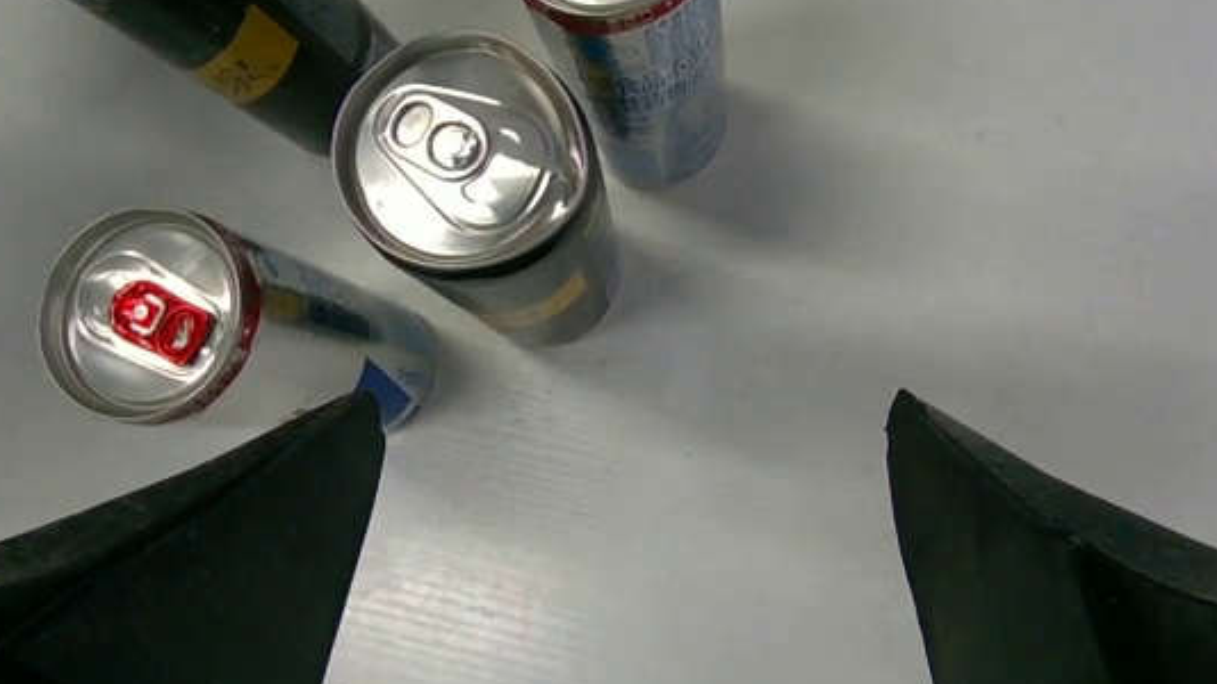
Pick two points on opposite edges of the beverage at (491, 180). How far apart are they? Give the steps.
Actual span ≈ 5.2 cm
Endpoints: (426, 284), (557, 78)
Span in the image = √((557 − 426)² + (284 − 78)²) = 244 px
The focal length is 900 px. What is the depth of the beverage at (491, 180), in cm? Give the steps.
Distance from the camera = focal length × actual span ÷ span in the image = 900 × 5.2 ÷ 244 = 19.2 cm
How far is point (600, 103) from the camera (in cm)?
26.3
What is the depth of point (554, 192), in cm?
19.0
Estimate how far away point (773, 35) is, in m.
0.344
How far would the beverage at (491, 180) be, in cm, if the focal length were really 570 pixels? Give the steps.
Distance from the camera = focal length × actual span ÷ span in the image = 570 × 5.2 ÷ 244 = 12.1 cm
